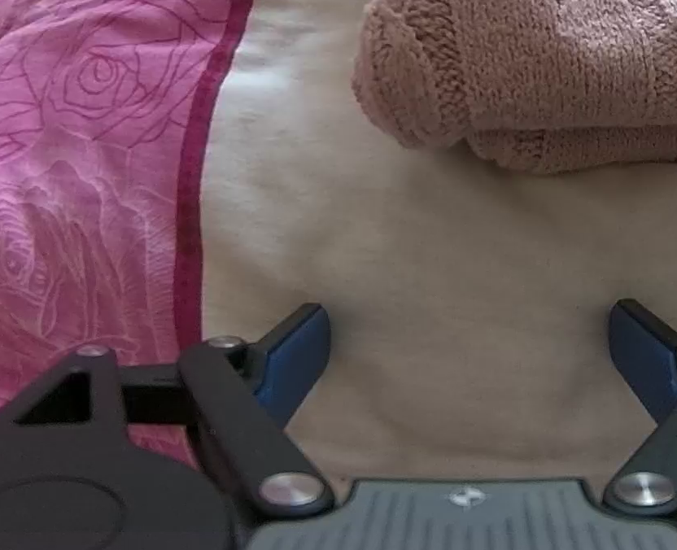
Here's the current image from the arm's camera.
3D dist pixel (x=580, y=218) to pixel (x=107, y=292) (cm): 14.1
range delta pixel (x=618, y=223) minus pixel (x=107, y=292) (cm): -3.2
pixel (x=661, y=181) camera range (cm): 14.6
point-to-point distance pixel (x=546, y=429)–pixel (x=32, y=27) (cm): 27.1
